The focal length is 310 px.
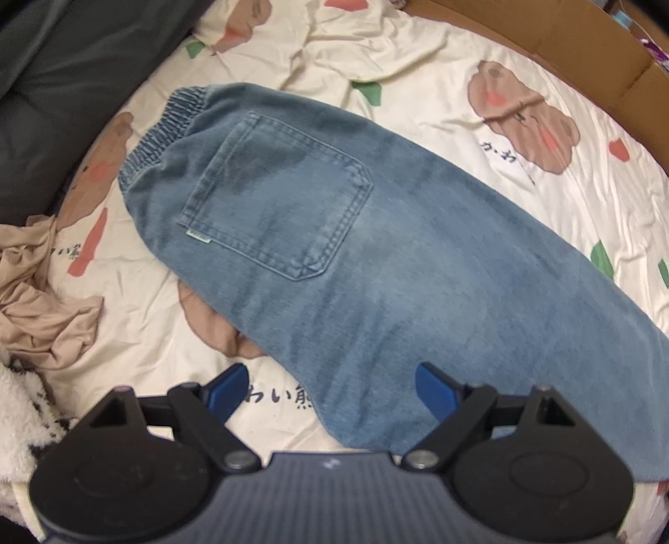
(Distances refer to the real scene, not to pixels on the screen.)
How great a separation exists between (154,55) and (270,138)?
31.8 centimetres

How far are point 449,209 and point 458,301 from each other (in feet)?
0.297

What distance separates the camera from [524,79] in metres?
0.342

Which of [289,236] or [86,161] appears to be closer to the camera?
[289,236]

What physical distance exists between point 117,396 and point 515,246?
337mm

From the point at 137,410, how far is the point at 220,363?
22.2cm

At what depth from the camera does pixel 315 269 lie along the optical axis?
27.4cm

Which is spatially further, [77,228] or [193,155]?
[77,228]

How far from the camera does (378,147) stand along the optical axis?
0.287m

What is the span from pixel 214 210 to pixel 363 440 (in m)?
0.262

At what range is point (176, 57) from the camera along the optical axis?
34.4 centimetres

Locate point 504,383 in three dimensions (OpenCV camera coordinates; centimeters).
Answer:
(16.7, 8.8, 25.1)

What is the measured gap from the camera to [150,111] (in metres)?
0.340

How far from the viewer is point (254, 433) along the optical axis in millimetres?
270

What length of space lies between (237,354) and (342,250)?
0.142 m

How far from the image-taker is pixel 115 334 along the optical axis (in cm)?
29.3

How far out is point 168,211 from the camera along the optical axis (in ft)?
0.917

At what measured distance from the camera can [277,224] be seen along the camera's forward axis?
0.281 m

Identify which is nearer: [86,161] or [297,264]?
[297,264]

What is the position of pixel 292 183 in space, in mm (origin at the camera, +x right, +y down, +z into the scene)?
(-38, -107, 288)

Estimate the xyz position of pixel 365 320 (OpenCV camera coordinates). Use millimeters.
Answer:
(30, 24, 260)
